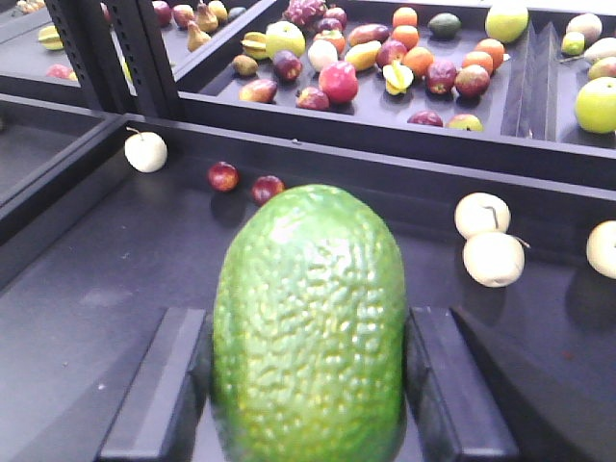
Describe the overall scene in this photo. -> A shiny green oval object is held up close to the camera between dark gripper fingers, above a dark tray with a few pale round items and small dark red ones. Behind it, other dark trays hold a colourful assortment of what look like toy or artificial fruits and vegetables.
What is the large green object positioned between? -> It is between the two dark fingers of the gripper.
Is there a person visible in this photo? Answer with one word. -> No
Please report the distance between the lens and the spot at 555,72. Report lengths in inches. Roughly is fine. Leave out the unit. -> 45
